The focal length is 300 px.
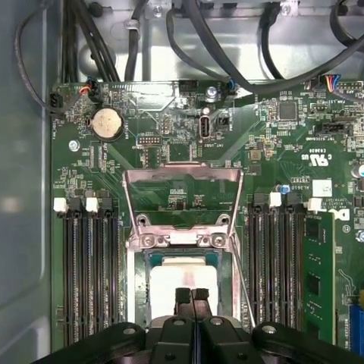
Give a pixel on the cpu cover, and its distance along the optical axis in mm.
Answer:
(181, 176), 204 mm

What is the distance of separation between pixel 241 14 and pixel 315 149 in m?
0.113

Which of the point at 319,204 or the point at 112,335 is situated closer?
the point at 112,335

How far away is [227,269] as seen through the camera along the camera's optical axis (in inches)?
7.85

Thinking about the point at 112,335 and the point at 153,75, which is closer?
the point at 112,335

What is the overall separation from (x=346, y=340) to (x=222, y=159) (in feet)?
0.480

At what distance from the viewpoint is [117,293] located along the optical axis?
0.654 feet

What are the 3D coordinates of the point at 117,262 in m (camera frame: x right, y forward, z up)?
(-0.043, 0.200, -0.054)

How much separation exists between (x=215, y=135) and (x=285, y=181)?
2.20 inches

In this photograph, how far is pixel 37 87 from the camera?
0.624 feet

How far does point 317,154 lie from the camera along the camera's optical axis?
0.674 ft

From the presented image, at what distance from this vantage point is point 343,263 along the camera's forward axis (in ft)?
0.664

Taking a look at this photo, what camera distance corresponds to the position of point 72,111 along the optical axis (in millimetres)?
206

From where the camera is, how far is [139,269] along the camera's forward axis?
199 mm

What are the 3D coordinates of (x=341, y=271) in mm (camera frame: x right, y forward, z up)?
(107, 202, -60)

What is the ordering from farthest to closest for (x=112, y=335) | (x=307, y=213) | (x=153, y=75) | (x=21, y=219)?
(x=153, y=75) → (x=307, y=213) → (x=21, y=219) → (x=112, y=335)

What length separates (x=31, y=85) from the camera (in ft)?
0.561

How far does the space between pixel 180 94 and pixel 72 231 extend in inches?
4.63
